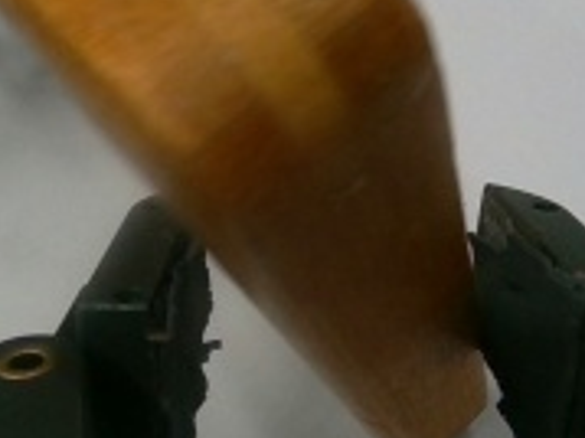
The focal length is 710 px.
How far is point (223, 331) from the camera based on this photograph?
16.2cm

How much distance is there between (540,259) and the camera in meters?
0.080

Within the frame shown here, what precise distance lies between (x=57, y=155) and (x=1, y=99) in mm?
34

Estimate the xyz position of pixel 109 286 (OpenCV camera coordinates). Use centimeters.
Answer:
(-2.0, 0.7, 7.5)

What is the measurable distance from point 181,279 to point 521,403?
0.043 metres

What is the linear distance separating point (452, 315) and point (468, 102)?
0.129 m

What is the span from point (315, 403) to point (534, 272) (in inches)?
3.16

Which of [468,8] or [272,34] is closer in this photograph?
[272,34]

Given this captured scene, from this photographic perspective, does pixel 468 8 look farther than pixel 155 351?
Yes

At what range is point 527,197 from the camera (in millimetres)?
96

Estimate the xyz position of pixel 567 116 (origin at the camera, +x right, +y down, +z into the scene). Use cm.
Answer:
(7.7, -2.9, 20.1)

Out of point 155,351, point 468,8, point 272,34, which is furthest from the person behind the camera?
point 468,8

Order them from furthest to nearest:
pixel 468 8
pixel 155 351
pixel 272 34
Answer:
pixel 468 8 > pixel 155 351 > pixel 272 34

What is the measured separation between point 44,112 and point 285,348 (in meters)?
0.108

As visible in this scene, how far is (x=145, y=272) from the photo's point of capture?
7.8 cm

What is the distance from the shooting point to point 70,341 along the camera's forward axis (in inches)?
2.85

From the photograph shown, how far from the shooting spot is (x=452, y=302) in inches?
3.41

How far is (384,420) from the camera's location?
0.100 m

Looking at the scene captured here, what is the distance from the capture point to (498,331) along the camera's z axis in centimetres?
9.2

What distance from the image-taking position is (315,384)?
6.06 inches

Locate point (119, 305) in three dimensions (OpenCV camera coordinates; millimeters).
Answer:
(-17, 9, 71)

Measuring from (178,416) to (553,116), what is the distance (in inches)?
6.23
